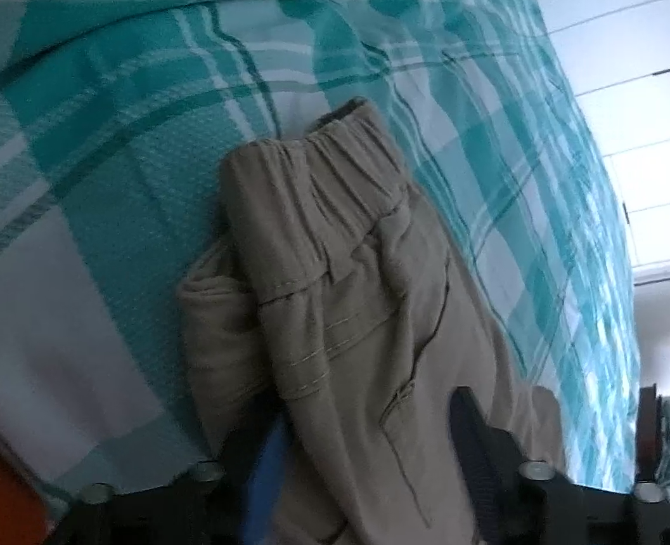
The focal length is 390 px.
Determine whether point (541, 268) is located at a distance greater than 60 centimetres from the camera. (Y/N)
N.
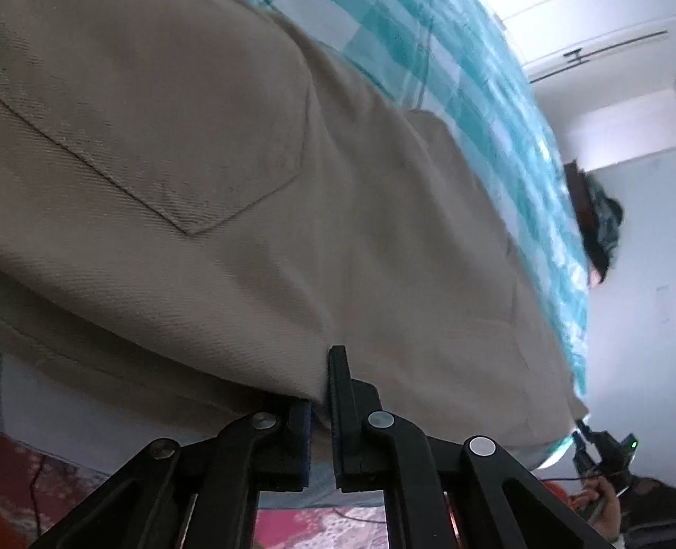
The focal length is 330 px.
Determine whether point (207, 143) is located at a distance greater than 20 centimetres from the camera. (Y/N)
N.
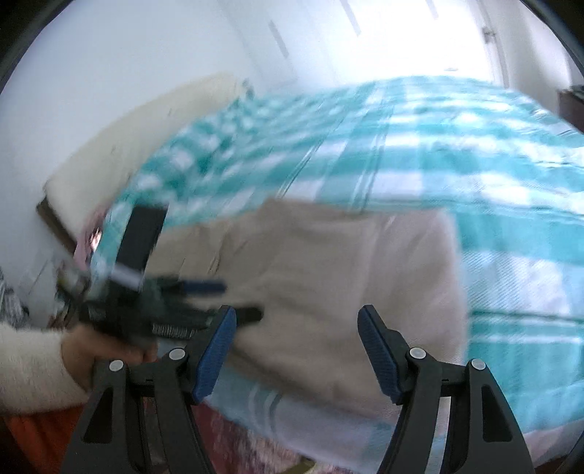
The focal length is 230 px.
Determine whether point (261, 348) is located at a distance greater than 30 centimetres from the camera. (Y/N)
N.
